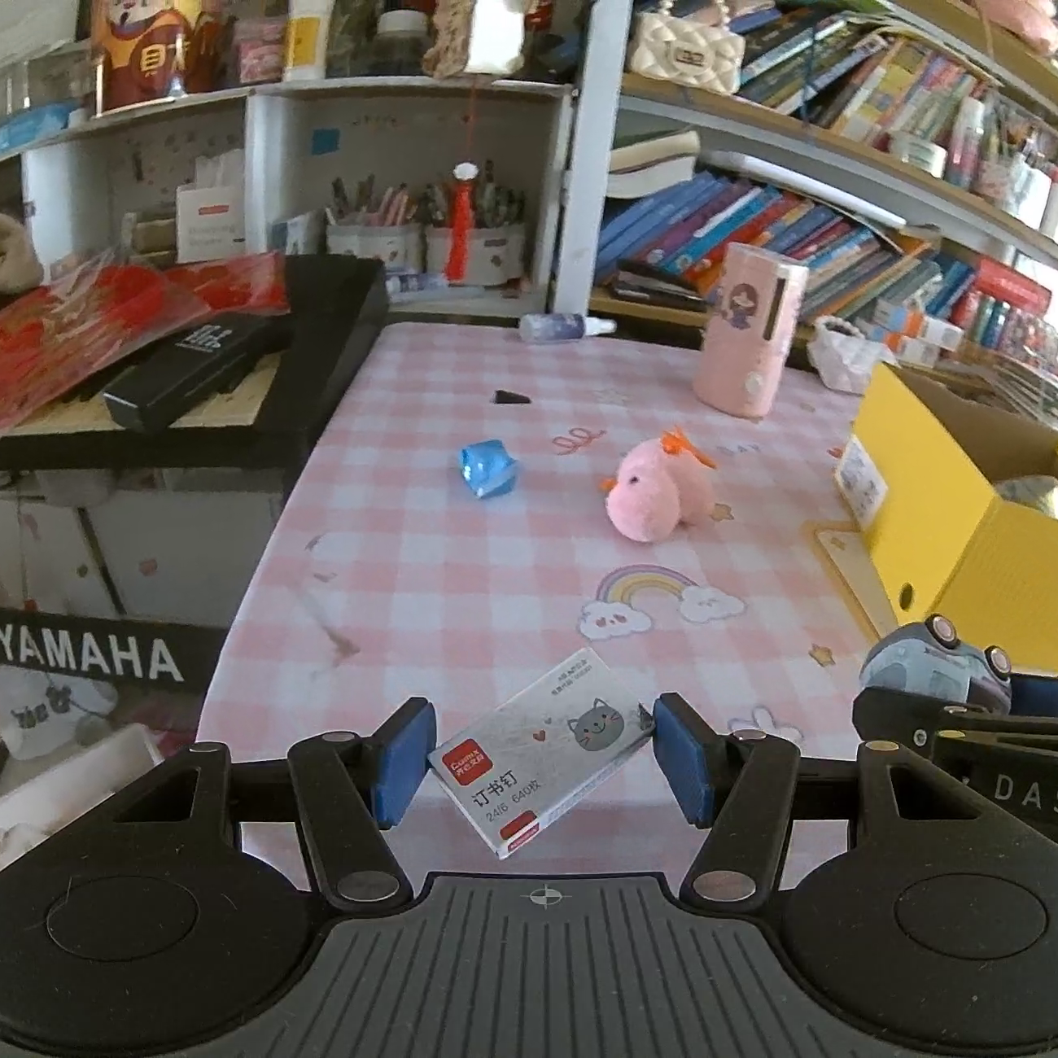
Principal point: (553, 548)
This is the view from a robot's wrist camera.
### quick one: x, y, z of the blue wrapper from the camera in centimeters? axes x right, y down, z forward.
(-3.9, -5.9, 39.8)

